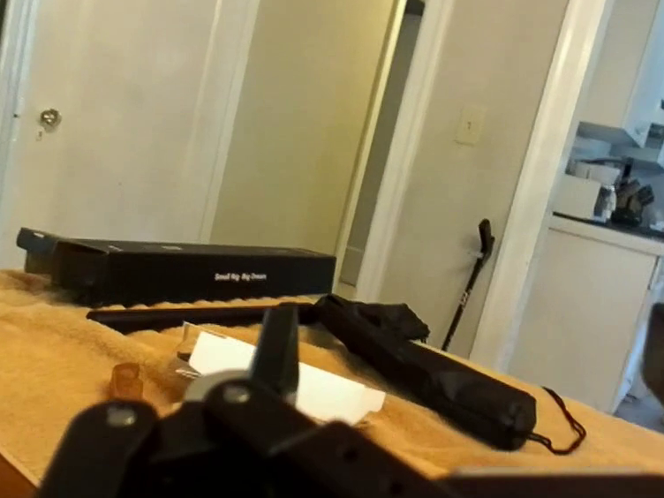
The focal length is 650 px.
The additional distance from the camera to the spot at (x=266, y=2), beyond the spot at (x=169, y=10), is 57 cm.
The distance between the lens and the spot at (x=645, y=169) is 426 cm.
As far as I can tell, the spot at (x=86, y=414) is 11 cm from the camera.
The estimated distance from the spot at (x=266, y=2) to the spot at (x=169, y=33) is 69 cm.
As the crow flies, the spot at (x=86, y=414) to the spot at (x=645, y=169) is 470 cm.
